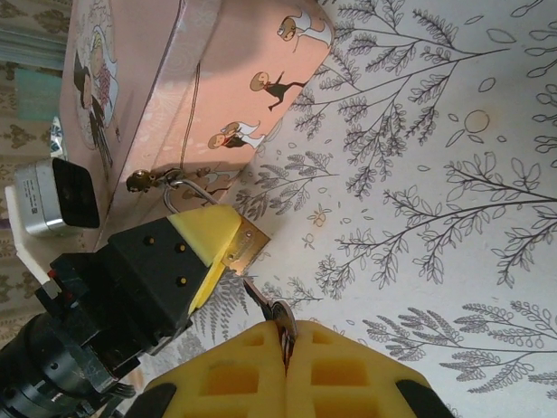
Depth reading at pixel [158, 363]?
around 41.8 cm

Determine the distance from pixel [474, 413] to pixel [402, 338].
around 3.9 cm

Pixel [402, 338] is how far from the camera?
around 16.7 cm

Between pixel [474, 413] and pixel [5, 277], how much farther out is the latter?
around 47.6 cm

In terms of distance from the camera, by what margin does pixel [60, 10] exceed pixel [163, 294]?
around 46.0 cm

